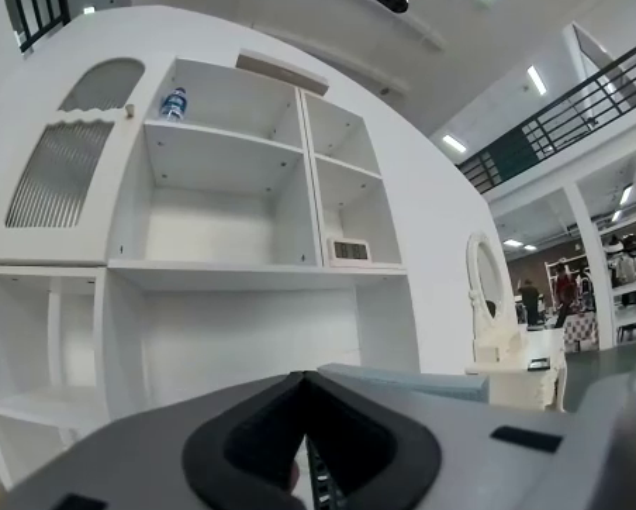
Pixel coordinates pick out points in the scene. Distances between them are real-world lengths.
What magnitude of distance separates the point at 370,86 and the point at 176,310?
4844mm

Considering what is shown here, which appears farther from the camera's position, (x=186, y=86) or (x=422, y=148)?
(x=422, y=148)

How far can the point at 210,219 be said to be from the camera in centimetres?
58.0

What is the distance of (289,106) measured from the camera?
2.100ft

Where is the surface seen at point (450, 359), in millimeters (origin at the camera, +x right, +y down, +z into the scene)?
(686, 525, 932)

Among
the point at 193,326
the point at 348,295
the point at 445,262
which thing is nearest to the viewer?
the point at 193,326

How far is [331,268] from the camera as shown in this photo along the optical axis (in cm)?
45.4

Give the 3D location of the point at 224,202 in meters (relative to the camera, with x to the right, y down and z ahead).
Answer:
(-0.290, -0.168, 0.616)

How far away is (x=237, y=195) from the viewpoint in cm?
64.4

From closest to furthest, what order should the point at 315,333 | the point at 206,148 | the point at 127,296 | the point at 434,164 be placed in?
the point at 127,296 < the point at 206,148 < the point at 315,333 < the point at 434,164

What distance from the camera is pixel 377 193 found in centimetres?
67.7

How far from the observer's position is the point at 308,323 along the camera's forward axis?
662mm

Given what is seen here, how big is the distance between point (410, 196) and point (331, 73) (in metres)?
1.052

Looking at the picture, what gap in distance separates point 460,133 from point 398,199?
430.9 centimetres

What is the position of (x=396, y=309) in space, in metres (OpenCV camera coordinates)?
(0.237, 0.162, 0.616)

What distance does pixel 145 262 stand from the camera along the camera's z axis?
27.6 centimetres

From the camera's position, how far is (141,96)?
32.1 cm

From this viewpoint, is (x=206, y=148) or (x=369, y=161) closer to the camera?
(x=206, y=148)

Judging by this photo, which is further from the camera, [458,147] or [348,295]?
[458,147]

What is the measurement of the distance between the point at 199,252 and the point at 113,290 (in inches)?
11.37

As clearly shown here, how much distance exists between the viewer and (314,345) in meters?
0.650

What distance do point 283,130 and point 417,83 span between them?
190.48 inches

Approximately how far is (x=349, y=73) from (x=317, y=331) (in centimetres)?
456.7
